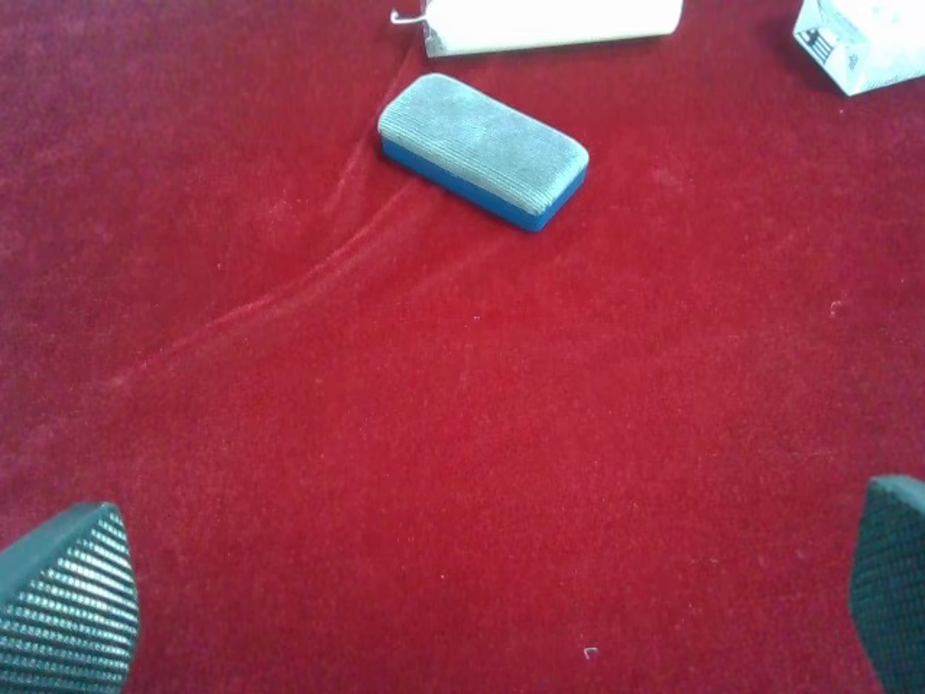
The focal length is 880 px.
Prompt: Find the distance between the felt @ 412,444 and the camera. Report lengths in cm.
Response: 39.9 cm

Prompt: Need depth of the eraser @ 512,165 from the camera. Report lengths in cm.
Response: 46.8 cm

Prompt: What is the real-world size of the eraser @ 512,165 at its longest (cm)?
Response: 11.4 cm

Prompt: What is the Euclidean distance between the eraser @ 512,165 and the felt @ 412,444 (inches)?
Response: 6.5 in

